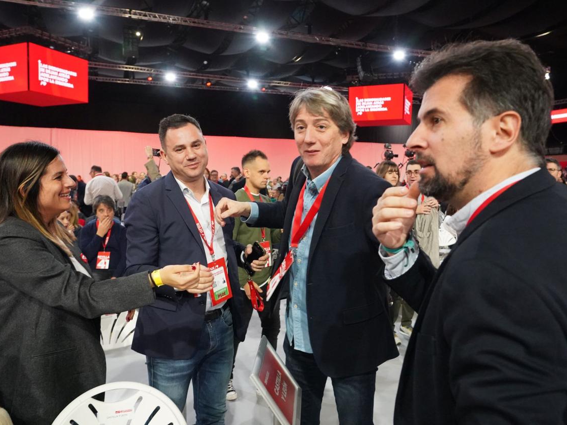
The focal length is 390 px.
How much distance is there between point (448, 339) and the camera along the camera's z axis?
26.7 inches

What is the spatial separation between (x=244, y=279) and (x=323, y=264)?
1628mm

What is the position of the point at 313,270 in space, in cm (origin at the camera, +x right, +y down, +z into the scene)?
(11, 22, 148)

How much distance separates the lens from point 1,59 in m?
6.97

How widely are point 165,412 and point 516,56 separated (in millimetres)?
1478

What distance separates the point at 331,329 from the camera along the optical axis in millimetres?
1441

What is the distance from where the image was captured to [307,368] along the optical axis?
1622 mm

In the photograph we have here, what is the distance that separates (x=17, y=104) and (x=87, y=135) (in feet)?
7.00

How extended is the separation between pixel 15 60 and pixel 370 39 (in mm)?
7738

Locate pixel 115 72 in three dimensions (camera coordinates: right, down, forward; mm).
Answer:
(-5277, -4387, 12155)

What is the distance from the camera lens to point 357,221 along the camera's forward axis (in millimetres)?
1428

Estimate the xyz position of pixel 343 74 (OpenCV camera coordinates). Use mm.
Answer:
(1989, -4574, 12989)

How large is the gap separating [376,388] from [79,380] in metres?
2.32

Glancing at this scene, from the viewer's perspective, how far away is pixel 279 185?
10336 mm

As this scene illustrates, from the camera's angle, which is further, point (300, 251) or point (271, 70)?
point (271, 70)

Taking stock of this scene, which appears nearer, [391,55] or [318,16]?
[318,16]

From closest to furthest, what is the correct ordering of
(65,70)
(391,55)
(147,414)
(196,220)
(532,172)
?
(532,172)
(147,414)
(196,220)
(65,70)
(391,55)

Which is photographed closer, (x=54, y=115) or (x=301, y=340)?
(x=301, y=340)

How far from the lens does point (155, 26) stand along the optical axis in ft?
30.0

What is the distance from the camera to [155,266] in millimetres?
1695

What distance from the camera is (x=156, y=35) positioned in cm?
929

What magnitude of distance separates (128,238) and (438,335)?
141 centimetres

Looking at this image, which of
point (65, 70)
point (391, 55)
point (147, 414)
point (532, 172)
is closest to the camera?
point (532, 172)
